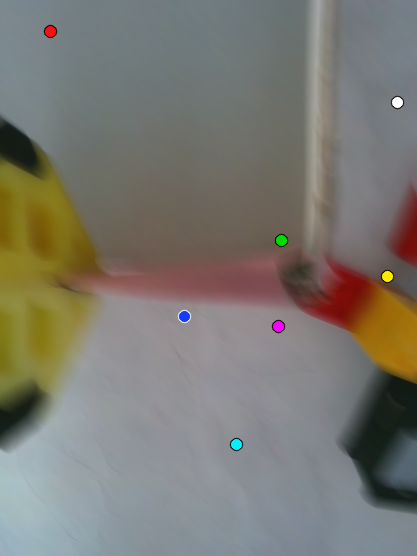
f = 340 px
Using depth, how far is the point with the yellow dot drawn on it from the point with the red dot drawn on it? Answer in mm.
223 millimetres.

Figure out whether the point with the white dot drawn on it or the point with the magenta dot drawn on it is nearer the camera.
The point with the white dot drawn on it.

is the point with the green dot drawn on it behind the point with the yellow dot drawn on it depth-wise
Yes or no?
No.

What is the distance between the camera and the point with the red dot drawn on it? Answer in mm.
154 millimetres.

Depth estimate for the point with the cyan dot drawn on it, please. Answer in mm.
259 millimetres.

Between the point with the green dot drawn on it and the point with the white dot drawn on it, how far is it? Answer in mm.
103 millimetres.

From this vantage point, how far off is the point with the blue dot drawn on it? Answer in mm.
218 millimetres.

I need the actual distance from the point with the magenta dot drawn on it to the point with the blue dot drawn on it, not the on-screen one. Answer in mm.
61 millimetres.

